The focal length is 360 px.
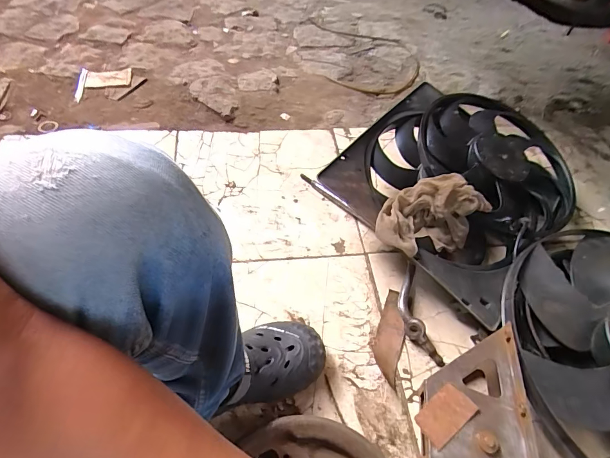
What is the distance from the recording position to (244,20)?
1.085 meters

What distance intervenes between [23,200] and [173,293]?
0.101 m

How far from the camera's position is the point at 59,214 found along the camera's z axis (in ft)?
0.605

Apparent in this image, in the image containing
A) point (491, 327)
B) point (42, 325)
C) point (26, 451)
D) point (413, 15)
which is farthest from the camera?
point (413, 15)

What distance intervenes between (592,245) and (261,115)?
29.63 inches

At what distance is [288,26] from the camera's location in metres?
1.116

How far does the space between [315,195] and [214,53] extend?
1.843 feet

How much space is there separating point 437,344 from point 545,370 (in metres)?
0.162

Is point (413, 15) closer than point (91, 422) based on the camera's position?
No

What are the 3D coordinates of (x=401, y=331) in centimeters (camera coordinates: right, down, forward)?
(17.1, 18.2, 64.3)

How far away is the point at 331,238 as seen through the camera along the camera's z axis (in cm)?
75.4

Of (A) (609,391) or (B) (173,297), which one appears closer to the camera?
(B) (173,297)

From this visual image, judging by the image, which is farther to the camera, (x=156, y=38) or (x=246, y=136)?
(x=156, y=38)

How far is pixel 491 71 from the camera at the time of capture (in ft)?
3.291

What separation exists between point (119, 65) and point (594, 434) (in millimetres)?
1269

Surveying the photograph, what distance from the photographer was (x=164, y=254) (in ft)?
0.730

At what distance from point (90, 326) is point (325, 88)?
0.922 meters

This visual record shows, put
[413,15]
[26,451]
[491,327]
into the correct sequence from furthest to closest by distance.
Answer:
[413,15], [491,327], [26,451]

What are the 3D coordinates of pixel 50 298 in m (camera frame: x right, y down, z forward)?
(-0.140, 0.038, 0.199)

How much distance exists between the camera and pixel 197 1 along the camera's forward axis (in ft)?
3.781

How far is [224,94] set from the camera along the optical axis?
0.928m

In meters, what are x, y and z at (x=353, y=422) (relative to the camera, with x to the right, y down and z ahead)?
(0.076, 0.302, 0.564)

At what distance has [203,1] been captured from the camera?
3.767 ft
